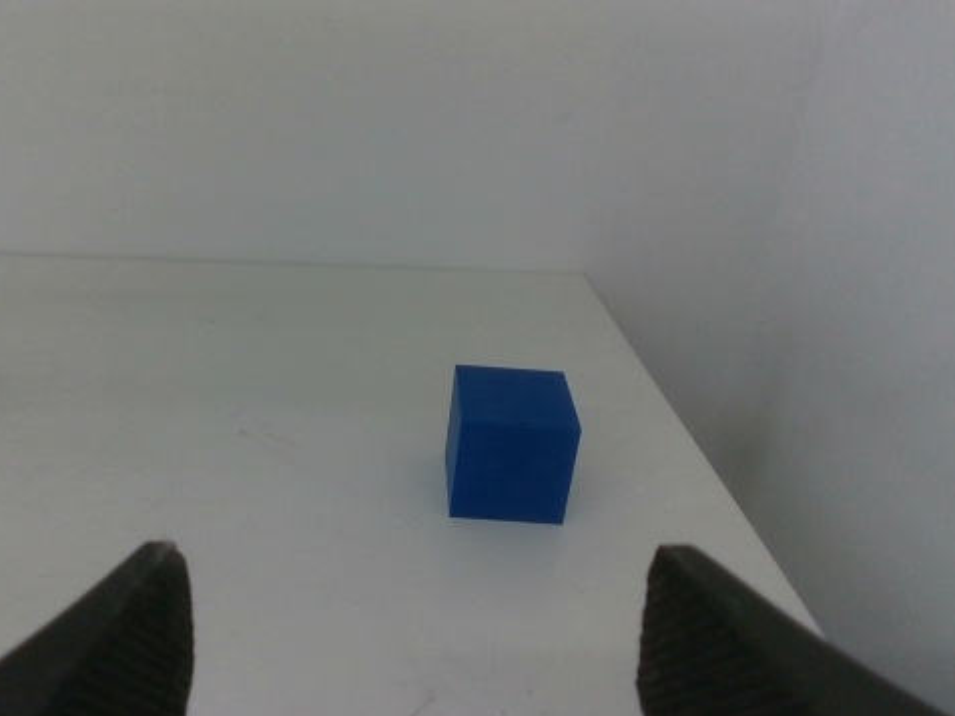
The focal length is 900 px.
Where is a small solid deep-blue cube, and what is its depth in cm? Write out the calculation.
Position in the image: (508, 442)
Opposite edges: (508, 519), (518, 369)
Apparent size = √((518 − 508)² + (519 − 369)²) = 150 px
Physical size ≈ 6.7 cm
Depth = focal length × physical size / apparent size = 900 × 6.7 / 150 = 40.2 cm
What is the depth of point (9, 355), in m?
0.503
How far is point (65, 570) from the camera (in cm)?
35.1
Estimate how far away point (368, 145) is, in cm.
60.8
